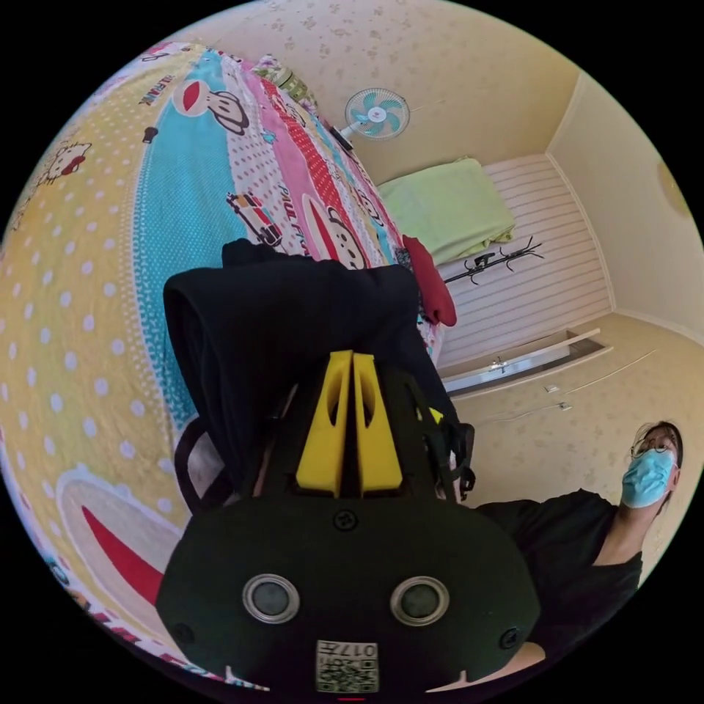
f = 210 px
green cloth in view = yes
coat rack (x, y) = <499, 260>
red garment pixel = <433, 286>
